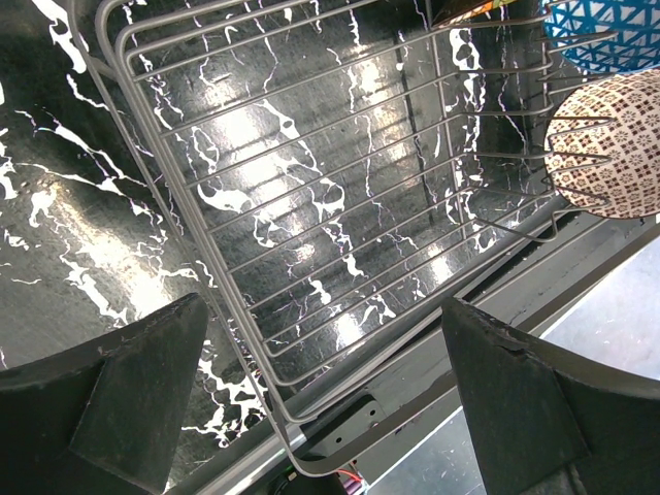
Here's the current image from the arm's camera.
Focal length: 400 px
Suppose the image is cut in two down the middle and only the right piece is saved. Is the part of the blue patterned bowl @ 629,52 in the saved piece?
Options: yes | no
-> yes
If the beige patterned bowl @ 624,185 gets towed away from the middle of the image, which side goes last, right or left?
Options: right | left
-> left
